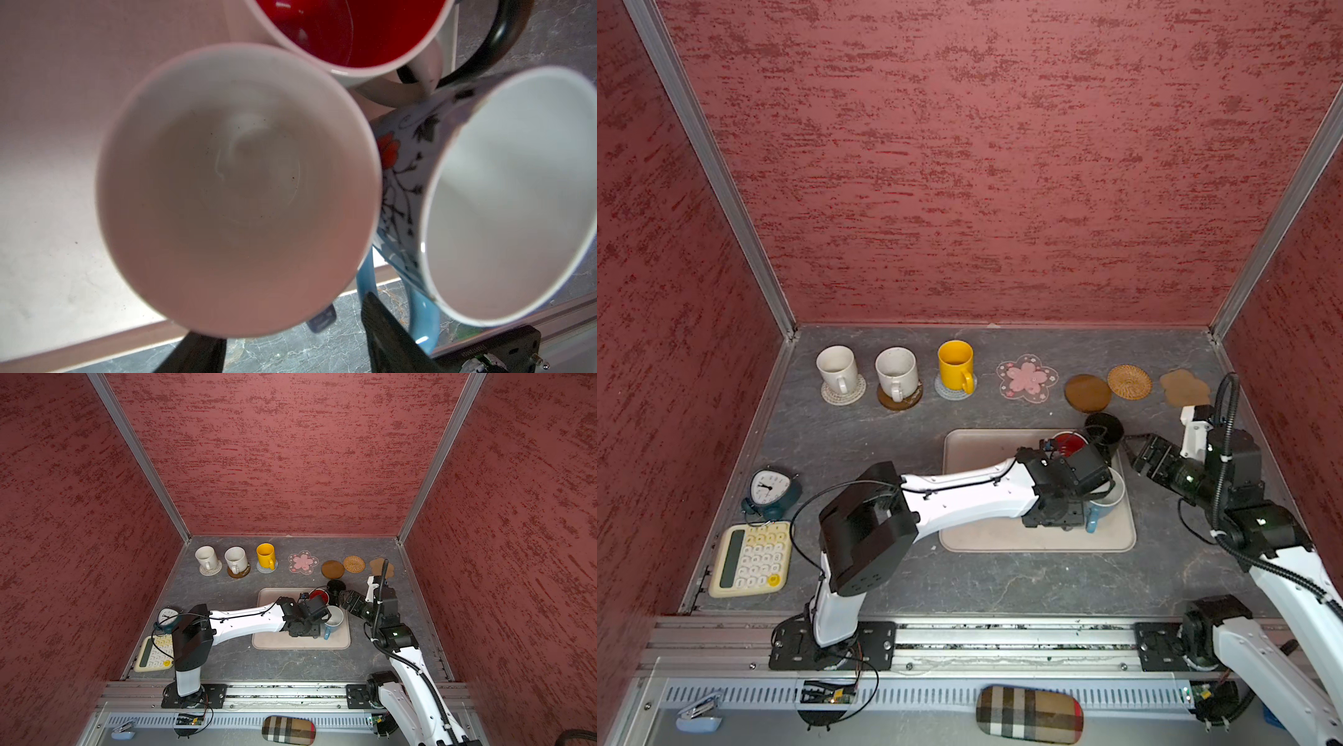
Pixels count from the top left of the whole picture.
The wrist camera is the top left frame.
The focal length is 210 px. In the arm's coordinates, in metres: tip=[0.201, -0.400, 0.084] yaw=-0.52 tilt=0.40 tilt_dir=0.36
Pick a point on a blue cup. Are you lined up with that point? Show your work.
Blue cup: at (511, 194)
Going straight down, the gripper lands at: (273, 239)
Gap right in the picture ≈ 0.096 m
Gap up in the picture ≈ 0.046 m
Picture right, in the arm's axes = (cos(yaw), sin(yaw)) = (cos(-0.52), sin(-0.52)) = (0.868, -0.497)
Picture up, in the arm's axes = (-sin(yaw), cos(yaw)) = (0.497, 0.868)
Move = gap right × picture right + gap up × picture up = 0.096 × (0.868, -0.497) + 0.046 × (0.497, 0.868) = (0.106, -0.008) m
New position = tip + move = (0.201, -0.400) + (0.106, -0.008) = (0.307, -0.408) m
Length of the move = √(0.106² + (-0.008)²) = 0.106 m
Lined up (within 0.02 m)? 0.106 ≥ 0.02, so no
